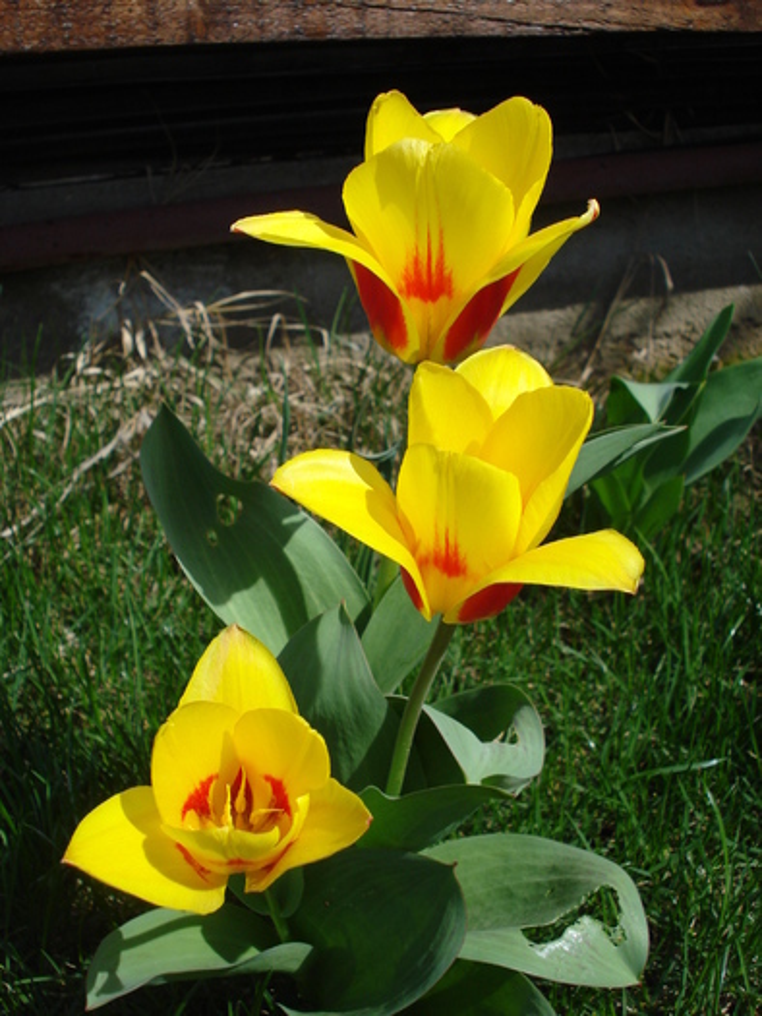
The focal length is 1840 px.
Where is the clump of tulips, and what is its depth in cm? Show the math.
Position in the image: (327, 658)
Opposite edges: (312, 1007), (467, 117)
Apparent size = √((467 − 312)² + (1007 − 117)²) = 903 px
True size ≈ 28.6 cm
Depth = focal length × true size ÷ apparent size = 1840 × 28.6 ÷ 903 = 58.3 cm
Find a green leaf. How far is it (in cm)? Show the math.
Position in the image: (242, 540)
Opposite edges: (144, 446), (356, 616)
Apparent size = √((356 − 144)² + (616 − 446)²) = 272 px
True size ≈ 10.0 cm
Depth = focal length × true size ÷ apparent size = 1840 × 10.0 ÷ 272 = 67.6 cm
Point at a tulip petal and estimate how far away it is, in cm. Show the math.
Position in the image: (430, 227)
Opposite edges: (405, 140), (455, 316)
Apparent size = √((455 − 405)² + (316 − 140)²) = 183 px
True size ≈ 5.7 cm
Depth = focal length × true size ÷ apparent size = 1840 × 5.7 ÷ 183 = 57.3 cm
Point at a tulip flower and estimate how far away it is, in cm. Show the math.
Position in the image: (470, 490)
Opposite edges: (277, 471), (641, 556)
Apparent size = √((641 − 277)² + (556 − 471)²) = 374 px
True size ≈ 10.9 cm
Depth = focal length × true size ÷ apparent size = 1840 × 10.9 ÷ 374 = 53.6 cm
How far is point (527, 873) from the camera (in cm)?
60.2
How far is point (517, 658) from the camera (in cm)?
82.3
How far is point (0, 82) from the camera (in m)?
0.886
